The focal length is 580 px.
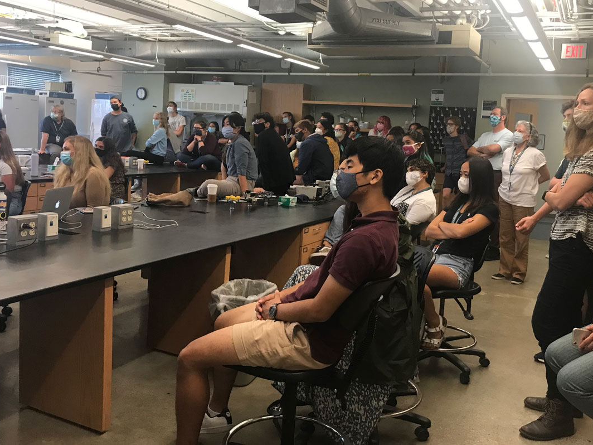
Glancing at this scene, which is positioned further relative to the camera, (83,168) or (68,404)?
(83,168)

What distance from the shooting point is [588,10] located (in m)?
6.56

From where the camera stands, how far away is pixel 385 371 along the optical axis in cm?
212

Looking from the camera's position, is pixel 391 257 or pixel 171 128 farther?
pixel 171 128

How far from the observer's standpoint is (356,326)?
202 cm

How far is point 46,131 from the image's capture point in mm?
8702

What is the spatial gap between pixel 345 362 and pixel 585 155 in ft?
4.70

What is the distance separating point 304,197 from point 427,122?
5.69 meters

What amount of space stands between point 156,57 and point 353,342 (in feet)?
31.5

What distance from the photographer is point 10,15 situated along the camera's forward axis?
32.8ft

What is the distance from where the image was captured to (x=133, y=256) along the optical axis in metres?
2.65

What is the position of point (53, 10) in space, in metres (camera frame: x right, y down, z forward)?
(-4.08, -3.56, 9.78)

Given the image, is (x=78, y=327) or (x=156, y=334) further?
(x=156, y=334)

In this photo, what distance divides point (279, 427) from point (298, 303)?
76 centimetres

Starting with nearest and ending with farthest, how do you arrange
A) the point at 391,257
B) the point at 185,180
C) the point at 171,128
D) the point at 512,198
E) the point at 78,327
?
the point at 391,257 < the point at 78,327 < the point at 512,198 < the point at 185,180 < the point at 171,128

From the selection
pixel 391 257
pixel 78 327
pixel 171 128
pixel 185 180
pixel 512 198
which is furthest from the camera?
pixel 171 128

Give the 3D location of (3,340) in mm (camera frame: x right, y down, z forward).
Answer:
(-1738, 702, 3455)

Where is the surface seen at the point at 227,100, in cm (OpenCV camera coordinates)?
(-134, -238, 1134)

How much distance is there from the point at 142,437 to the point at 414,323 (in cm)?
126

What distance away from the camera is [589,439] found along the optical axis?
2.70 meters

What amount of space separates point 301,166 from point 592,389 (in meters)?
4.39

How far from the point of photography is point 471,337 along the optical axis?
12.9 ft

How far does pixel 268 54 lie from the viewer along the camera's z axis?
841 cm
